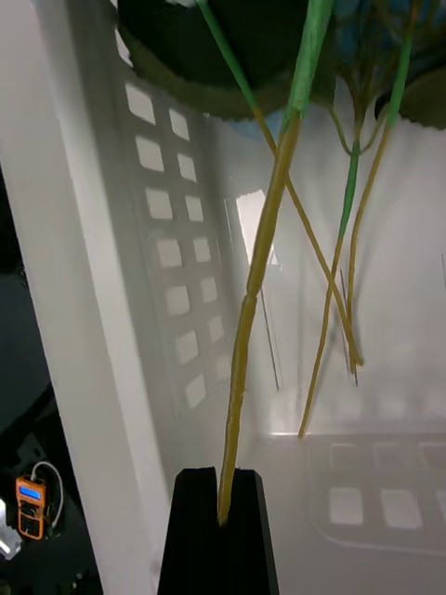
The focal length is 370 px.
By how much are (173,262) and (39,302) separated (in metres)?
0.188

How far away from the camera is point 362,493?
0.634ft

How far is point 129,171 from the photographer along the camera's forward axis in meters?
0.170

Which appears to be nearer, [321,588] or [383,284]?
[321,588]

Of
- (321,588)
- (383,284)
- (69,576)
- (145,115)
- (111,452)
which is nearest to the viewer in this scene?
(321,588)

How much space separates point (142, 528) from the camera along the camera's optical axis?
32.3 cm

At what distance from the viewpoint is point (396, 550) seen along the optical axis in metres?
0.157

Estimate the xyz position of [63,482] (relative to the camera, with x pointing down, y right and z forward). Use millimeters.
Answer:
(671, -569, 1305)

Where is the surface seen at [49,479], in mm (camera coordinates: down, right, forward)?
(665, -626, 1320)

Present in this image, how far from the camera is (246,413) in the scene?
0.830ft

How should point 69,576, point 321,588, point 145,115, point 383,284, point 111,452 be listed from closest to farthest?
point 321,588 < point 145,115 < point 383,284 < point 111,452 < point 69,576

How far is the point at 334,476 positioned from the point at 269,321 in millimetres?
102

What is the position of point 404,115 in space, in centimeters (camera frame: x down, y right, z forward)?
(-10.3, 10.4, 20.4)

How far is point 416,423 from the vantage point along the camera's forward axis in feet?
0.745

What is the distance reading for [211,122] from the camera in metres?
0.243

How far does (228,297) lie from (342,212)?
0.302ft

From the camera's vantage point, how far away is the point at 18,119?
0.989ft

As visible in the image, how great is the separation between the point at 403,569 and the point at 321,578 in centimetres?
3.4

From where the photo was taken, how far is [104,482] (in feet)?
1.086

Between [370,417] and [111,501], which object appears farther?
[111,501]

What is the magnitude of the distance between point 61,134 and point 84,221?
1.51 inches

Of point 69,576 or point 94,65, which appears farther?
point 69,576

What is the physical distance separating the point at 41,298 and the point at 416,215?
0.300 meters
